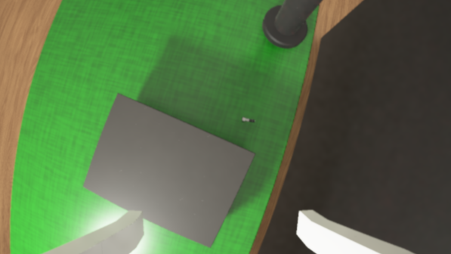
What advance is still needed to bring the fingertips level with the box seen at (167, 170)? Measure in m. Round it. 0.21
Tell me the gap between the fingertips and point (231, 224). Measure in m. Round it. 0.33
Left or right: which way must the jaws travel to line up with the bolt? right
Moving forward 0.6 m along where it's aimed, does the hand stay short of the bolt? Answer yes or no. no
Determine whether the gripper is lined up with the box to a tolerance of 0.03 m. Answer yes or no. no
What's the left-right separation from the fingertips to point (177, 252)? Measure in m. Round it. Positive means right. -0.07
